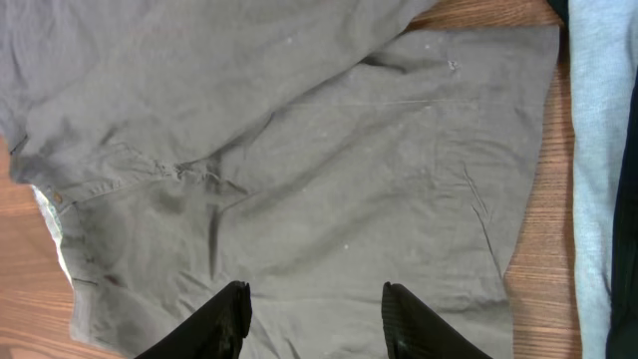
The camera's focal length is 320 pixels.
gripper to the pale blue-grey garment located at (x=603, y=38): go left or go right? Going by the photo, right.
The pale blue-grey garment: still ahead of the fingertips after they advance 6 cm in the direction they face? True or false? true
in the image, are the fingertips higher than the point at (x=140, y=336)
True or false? True.
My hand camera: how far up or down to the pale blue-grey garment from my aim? 6.8 cm up in the wrist view.
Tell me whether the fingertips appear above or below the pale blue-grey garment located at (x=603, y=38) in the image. In the image, the fingertips are below the pale blue-grey garment located at (x=603, y=38).
